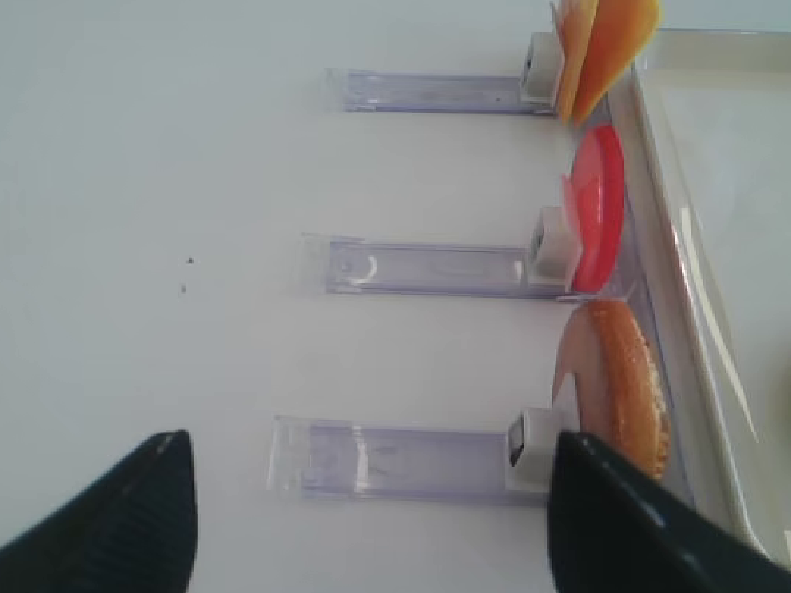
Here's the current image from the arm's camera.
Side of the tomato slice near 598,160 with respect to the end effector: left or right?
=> right
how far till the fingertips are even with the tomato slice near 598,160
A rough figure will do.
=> 0.23 metres
